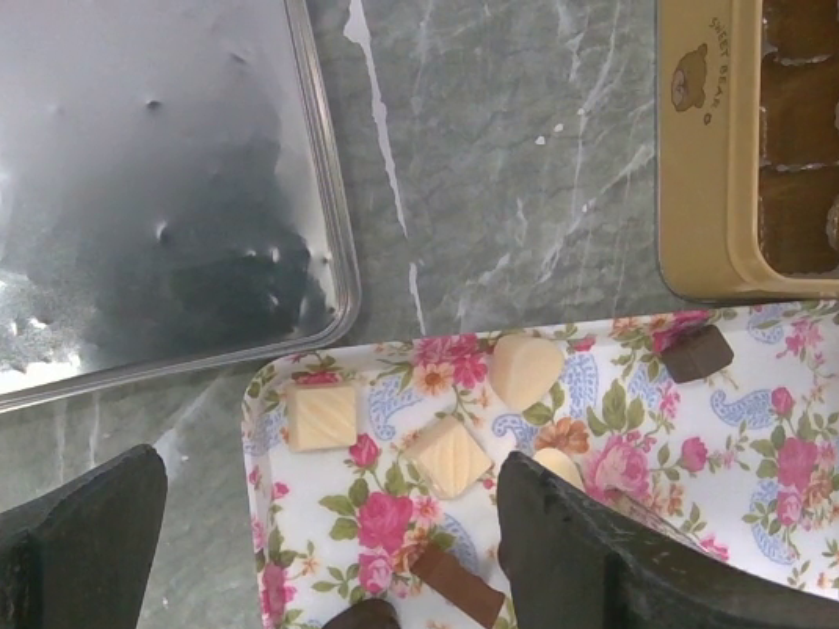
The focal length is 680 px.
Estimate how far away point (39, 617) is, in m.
0.091
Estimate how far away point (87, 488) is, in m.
0.114
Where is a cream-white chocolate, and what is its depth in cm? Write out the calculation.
Pixel: (526, 356)
Endpoints: (515, 411), (534, 338)
Size in pixels = sqrt((534 - 515)**2 + (411 - 338)**2) = 75 px
Physical size ~ 3.0 cm
Depth = focal length * physical size / size in pixels = 680 * 3.0 / 75 = 27.2 cm
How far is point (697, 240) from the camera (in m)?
0.282
